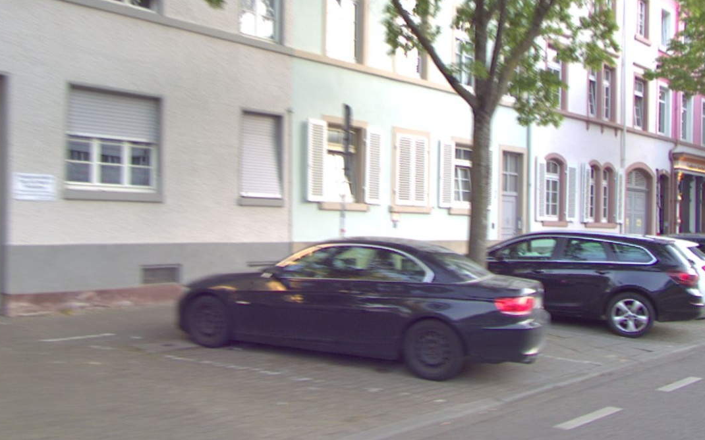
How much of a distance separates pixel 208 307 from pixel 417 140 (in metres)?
8.79

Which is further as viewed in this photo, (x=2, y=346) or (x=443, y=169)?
(x=443, y=169)

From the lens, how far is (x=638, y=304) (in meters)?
10.6

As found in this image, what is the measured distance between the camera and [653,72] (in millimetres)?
21605

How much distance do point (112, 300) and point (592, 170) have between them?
53.1 ft

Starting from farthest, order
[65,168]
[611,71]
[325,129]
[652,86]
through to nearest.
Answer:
[652,86], [611,71], [325,129], [65,168]

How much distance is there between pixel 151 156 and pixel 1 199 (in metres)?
2.55

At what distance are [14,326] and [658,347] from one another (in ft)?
28.0

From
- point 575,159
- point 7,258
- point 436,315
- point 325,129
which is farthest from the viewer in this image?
point 575,159

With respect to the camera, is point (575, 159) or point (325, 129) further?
point (575, 159)

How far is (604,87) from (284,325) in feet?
59.7

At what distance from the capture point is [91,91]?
33.4ft

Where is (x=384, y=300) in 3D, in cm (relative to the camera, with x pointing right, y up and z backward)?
(32, -81, -678)

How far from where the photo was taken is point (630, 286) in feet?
33.6

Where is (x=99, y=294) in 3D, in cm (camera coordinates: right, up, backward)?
(-399, -113, -1007)

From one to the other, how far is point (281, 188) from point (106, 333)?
5.23 metres

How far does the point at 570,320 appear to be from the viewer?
35.6 feet

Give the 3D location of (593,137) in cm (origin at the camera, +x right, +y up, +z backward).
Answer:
(768, 254, -2157)

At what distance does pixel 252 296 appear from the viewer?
7.46m

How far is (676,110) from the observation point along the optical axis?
2618cm

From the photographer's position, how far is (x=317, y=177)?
1324 cm

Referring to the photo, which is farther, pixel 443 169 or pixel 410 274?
pixel 443 169

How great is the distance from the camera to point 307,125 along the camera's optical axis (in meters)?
13.1
